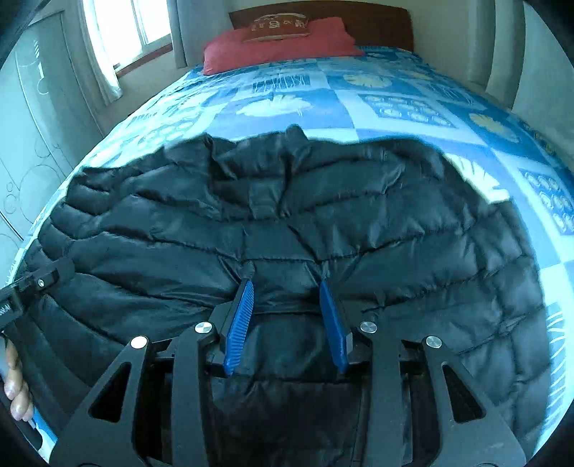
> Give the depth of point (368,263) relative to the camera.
12.0 cm
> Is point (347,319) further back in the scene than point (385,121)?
no
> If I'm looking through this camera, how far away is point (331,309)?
8.7 cm
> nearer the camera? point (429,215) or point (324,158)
point (429,215)
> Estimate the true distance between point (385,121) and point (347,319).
31.8 cm
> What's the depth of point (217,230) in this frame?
13.1 cm
